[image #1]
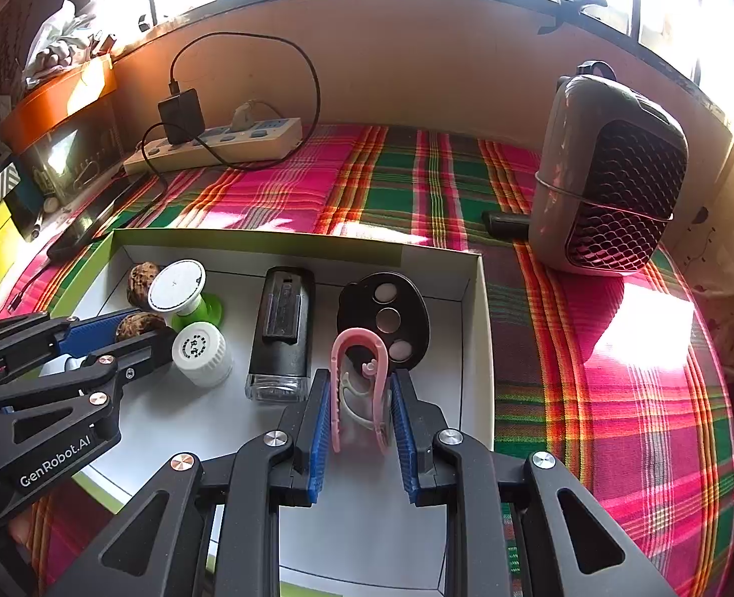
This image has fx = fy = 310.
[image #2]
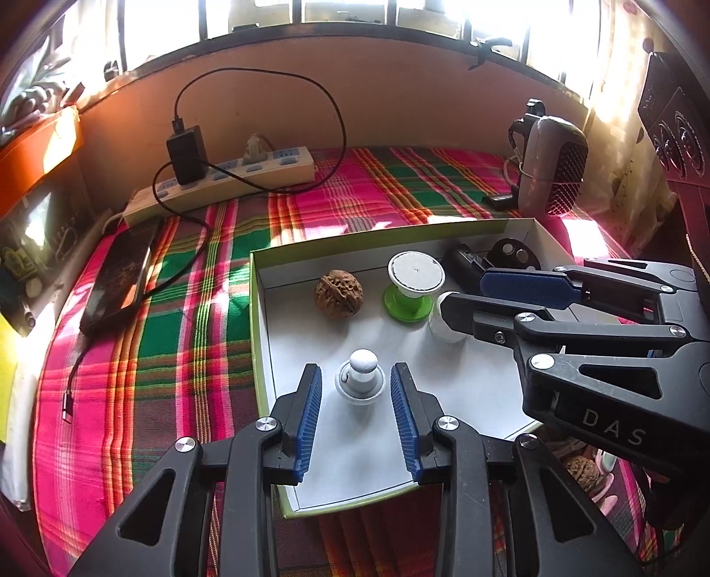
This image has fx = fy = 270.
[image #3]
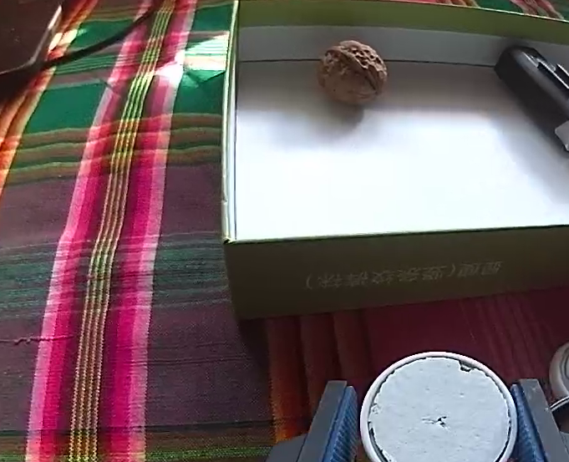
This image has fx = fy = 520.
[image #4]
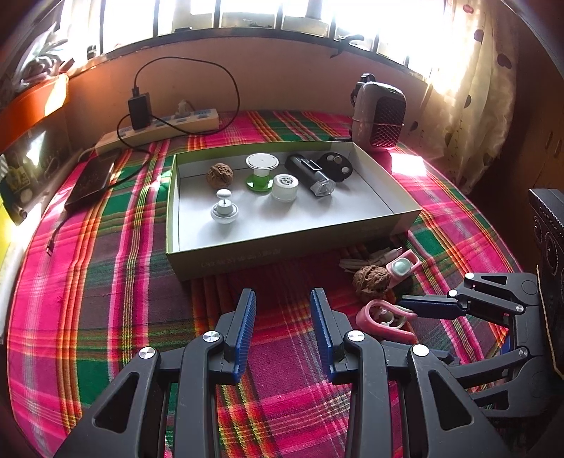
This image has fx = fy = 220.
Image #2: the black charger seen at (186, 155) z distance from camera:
241 millimeters
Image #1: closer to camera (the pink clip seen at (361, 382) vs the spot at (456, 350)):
The pink clip seen at (361, 382)
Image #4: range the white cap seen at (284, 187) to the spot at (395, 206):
134 millimeters
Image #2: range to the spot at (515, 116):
375 millimeters
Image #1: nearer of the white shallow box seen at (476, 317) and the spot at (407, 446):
The spot at (407, 446)
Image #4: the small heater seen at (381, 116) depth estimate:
290 millimeters
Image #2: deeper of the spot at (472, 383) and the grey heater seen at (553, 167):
The grey heater seen at (553, 167)
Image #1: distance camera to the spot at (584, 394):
126 millimeters
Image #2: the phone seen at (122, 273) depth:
184 millimeters
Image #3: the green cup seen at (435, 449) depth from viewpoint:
96 millimeters
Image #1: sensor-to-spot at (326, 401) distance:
97 millimeters
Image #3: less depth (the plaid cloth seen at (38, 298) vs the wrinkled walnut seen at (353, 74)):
The plaid cloth
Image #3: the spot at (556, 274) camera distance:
150 millimeters
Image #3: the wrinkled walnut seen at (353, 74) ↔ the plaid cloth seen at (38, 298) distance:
148 millimeters
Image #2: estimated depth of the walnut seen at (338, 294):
155 millimeters
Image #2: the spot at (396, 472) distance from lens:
114 millimeters
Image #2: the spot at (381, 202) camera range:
270 millimeters
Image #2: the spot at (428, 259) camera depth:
162 millimeters
